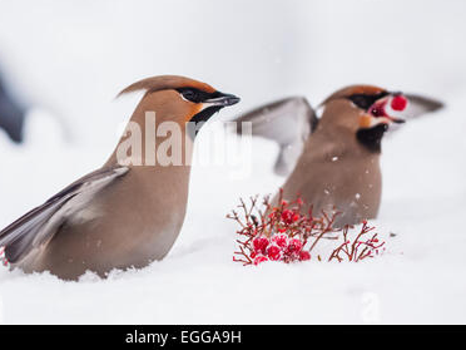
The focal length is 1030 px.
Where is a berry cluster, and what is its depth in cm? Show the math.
Position in the image: (297, 233)
Edges: (227, 216), (383, 243)
Size in the image = sqrt((383 - 227)^2 + (243 - 216)^2) = 158 px
Physical size ≈ 7.2 cm
Distance = focal length * physical size / size in the image = 1030 * 7.2 / 158 = 46.9 cm
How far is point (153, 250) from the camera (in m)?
0.44
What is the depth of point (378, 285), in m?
0.41
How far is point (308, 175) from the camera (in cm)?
53.3
